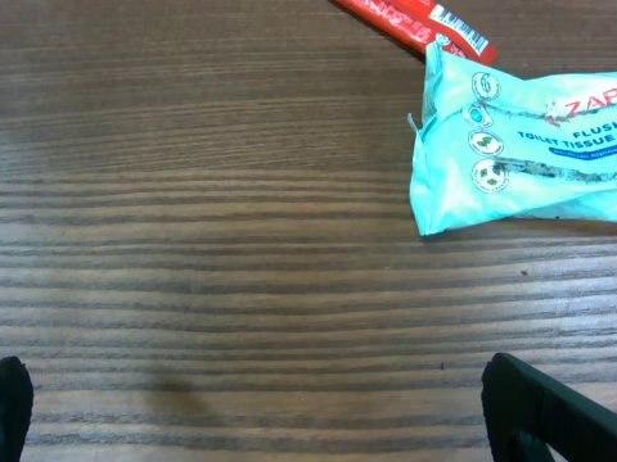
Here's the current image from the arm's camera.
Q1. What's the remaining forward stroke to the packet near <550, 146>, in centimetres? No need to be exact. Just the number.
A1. 10

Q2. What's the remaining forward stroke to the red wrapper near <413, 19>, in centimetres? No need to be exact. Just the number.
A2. 16

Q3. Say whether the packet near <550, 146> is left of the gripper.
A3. Nope.

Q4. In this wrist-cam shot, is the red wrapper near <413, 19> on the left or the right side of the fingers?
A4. right

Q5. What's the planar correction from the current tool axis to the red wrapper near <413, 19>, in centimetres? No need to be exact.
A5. 7 right and 8 up

